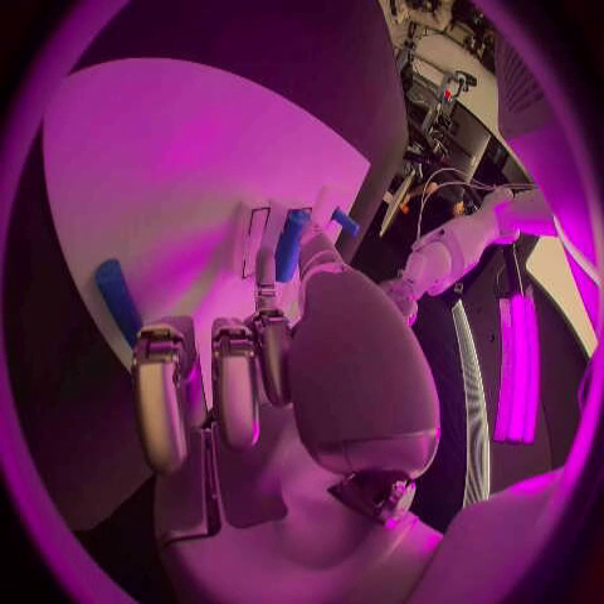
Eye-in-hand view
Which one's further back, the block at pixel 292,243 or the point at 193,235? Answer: The block at pixel 292,243.
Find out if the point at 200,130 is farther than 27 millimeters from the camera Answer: Yep.
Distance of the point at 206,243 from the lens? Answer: 10.8 centimeters.
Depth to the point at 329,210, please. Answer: 23.3 centimeters.
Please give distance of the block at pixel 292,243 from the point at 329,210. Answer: 11.6 centimeters.
